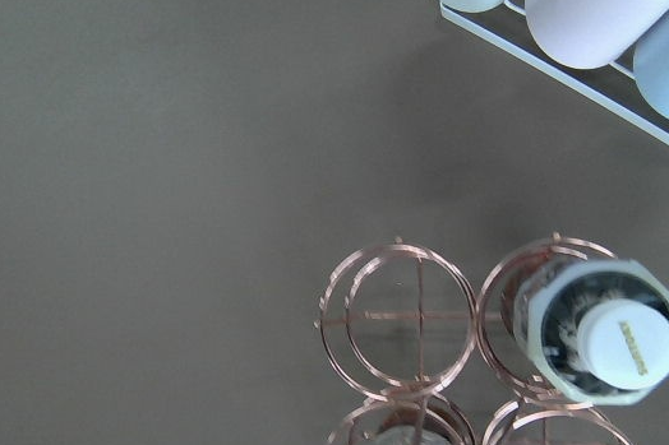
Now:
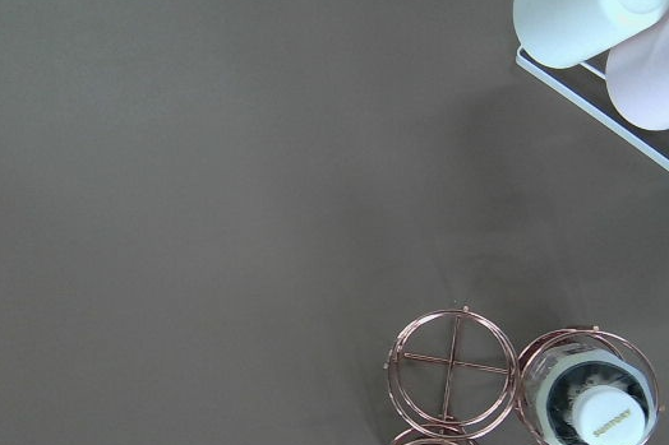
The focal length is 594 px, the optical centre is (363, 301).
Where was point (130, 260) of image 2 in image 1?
[94, 293]
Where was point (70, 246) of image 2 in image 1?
[31, 282]
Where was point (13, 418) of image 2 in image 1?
out of view
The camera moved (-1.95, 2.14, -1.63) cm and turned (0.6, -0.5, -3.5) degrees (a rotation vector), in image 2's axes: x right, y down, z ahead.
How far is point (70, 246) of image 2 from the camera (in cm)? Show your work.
Match in image 1: (31, 282)
Lens distortion: small
Corrected for the turn = (31, 282) rotated by (-0.6, 0.5, 3.5) degrees = (39, 268)
Parallax in x = 39 − 70 = -31 px
Pixels from centre = 39 − 363 = -324 px
Depth = (focal length × move right − pixels from centre × move ahead) / parallax = (594 × (-1.95) − (-324) × (-1.63)) / (-31) = (-1158.3 − 528.12) / (-31) = -1686.42 / (-31) = 54.4 cm
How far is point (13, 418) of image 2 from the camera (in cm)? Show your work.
Match in image 1: out of view, so can't triangulate
Depth by eye ≈ 55.0 cm
